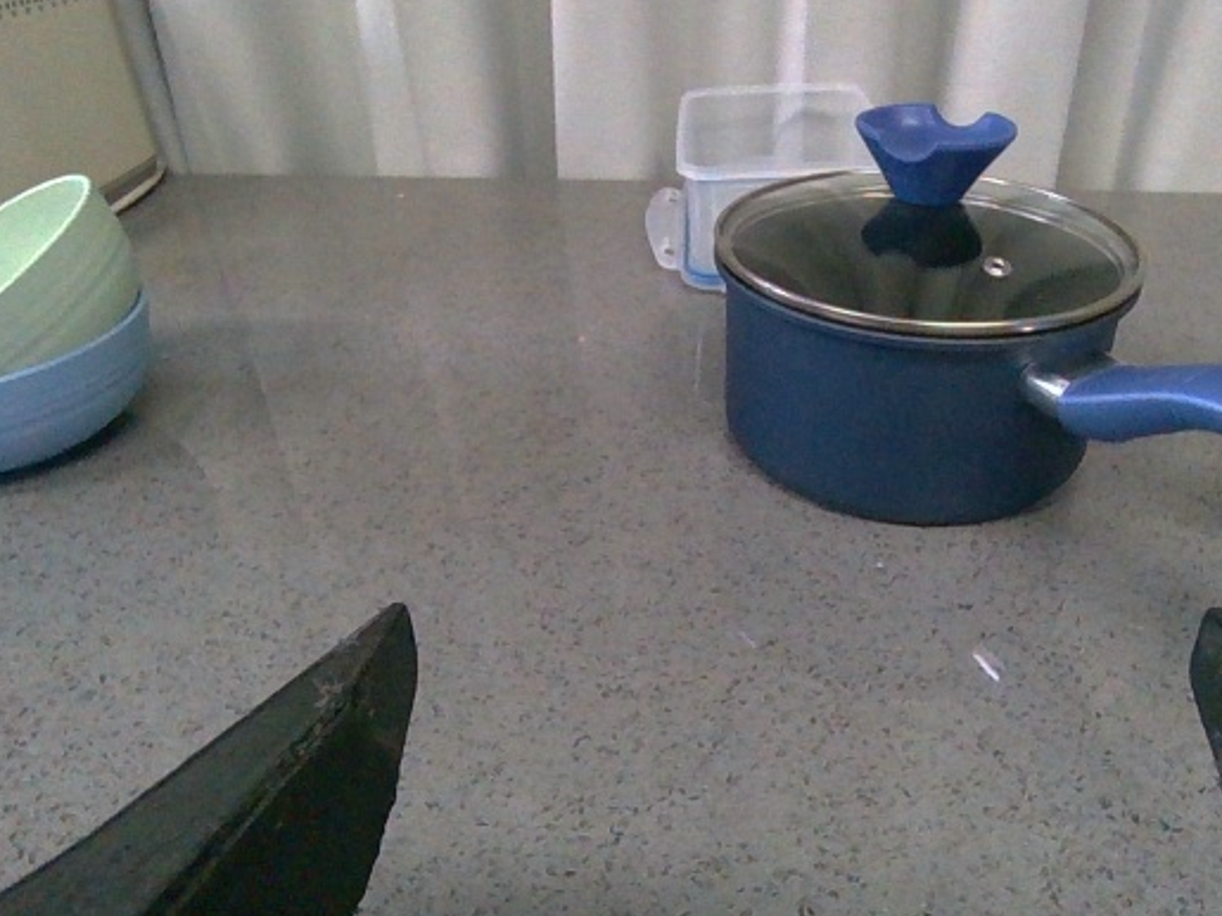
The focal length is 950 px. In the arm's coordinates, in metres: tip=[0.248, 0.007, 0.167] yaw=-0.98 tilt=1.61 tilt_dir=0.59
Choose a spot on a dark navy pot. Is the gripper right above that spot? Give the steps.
Dark navy pot: at (936, 373)
Spot straight below the gripper: below the picture
Error right in the picture ≈ 0.067 m
Error up in the picture ≈ 0.211 m
Picture right, in the arm's axes = (cos(yaw), sin(yaw)) = (cos(-0.98), sin(-0.98)) = (0.557, -0.830)
Picture up, in the arm's axes = (-sin(yaw), cos(yaw)) = (0.830, 0.557)
Move = error right × picture right + error up × picture up = 0.067 × (0.557, -0.830) + 0.211 × (0.830, 0.557) = (0.212, 0.062) m
Target = tip + move = (0.248, 0.007) + (0.212, 0.062) = (0.460, 0.069) m
Length of the move = √(0.212² + 0.062²) = 0.221 m
Lined up (within 0.02 m)? 0.221 ≥ 0.02, so no
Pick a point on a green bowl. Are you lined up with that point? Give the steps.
Green bowl: at (36, 278)
Spot straight below the gripper: below the picture
Error right in the picture ≈ -0.259 m
Error up in the picture ≈ 0.252 m
Picture right, in the arm's axes = (cos(yaw), sin(yaw)) = (cos(-0.98), sin(-0.98)) = (0.557, -0.830)
Picture up, in the arm's axes = (-sin(yaw), cos(yaw)) = (0.830, 0.557)
Move = error right × picture right + error up × picture up = -0.259 × (0.557, -0.830) + 0.252 × (0.830, 0.557) = (0.065, 0.355) m
Target = tip + move = (0.248, 0.007) + (0.065, 0.355) = (0.313, 0.362) m
Length of the move = √(0.065² + 0.355²) = 0.361 m
Lined up (within 0.02 m)? 0.361 ≥ 0.02, so no
